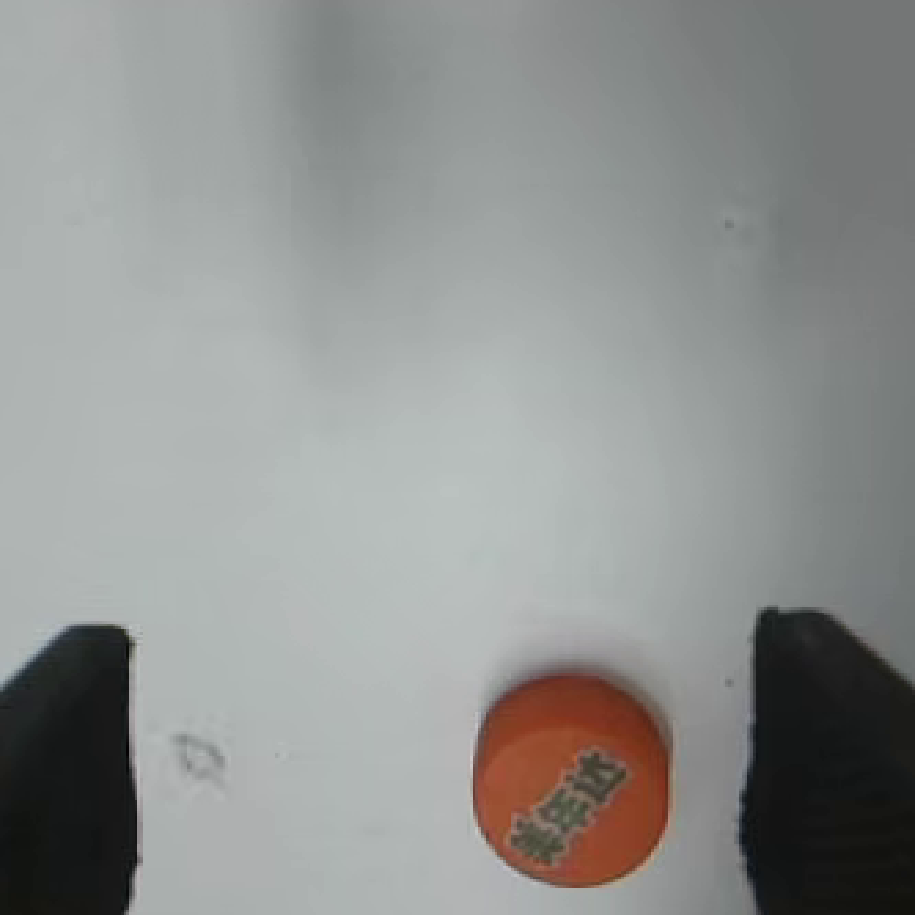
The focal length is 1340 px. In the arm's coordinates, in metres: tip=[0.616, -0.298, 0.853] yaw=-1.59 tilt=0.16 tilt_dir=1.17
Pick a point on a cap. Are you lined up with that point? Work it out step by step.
Cap: at (570, 781)
Spot straight below the gripper: (513, 437)
Offset right in the picture ≈ 0.010 m
Offset up in the picture ≈ -0.050 m
Picture right, in the arm's axes = (cos(yaw), sin(yaw)) = (cos(-1.59), sin(-1.59)) = (-0.019, -1.000)
Picture up, in the arm's axes = (-sin(yaw), cos(yaw)) = (1.000, -0.019)
Move = offset right × picture right + offset up × picture up = 0.010 × (-0.019, -1.000) + (-0.050) × (1.000, -0.019) = (-0.050, -0.009) m
Goal = tip + move = (0.616, -0.298) + (-0.050, -0.009) = (0.566, -0.307) m
Length of the move = √((-0.050)² + (-0.009)²) = 0.051 m
Lined up (within 0.02 m)? 0.051 ≥ 0.02, so no
